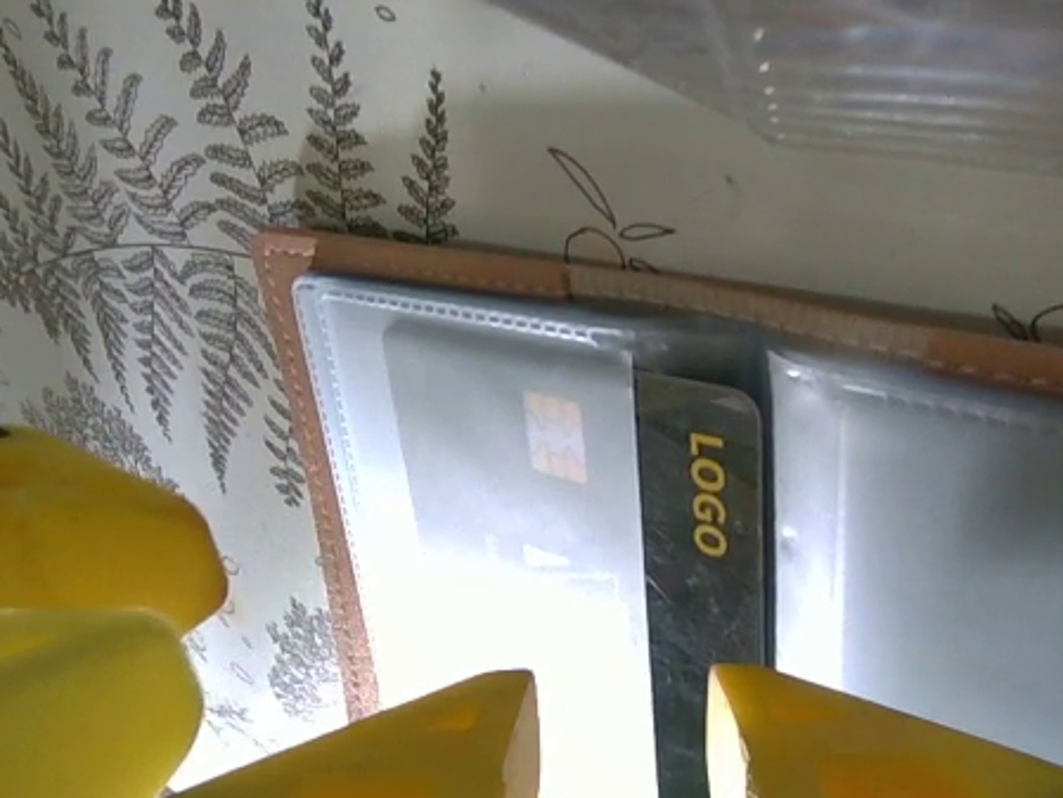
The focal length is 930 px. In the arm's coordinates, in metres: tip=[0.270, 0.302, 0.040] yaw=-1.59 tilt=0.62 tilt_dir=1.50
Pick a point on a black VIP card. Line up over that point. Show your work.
Black VIP card: pixel (697, 429)
Spot straight below the gripper: (726, 600)
Offset right in the image: about -0.004 m
Offset up in the image: about 0.022 m
Image right, in the arm's axes = (cos(yaw), sin(yaw)) = (cos(-1.59), sin(-1.59)) = (-0.019, -1.000)
Image up, in the arm's axes = (-sin(yaw), cos(yaw)) = (1.000, -0.019)
Move = offset right * image right + offset up * image up = -0.004 * (-0.019, -1.000) + 0.022 * (1.000, -0.019) = (0.022, 0.004) m
Goal = tip + move = (0.270, 0.302) + (0.022, 0.004) = (0.292, 0.306) m
Distance to move = sqrt(0.022^2 + 0.004^2) = 0.022 m
Lined up before moving (within 0.02 m)? 0.022 >= 0.02, so no
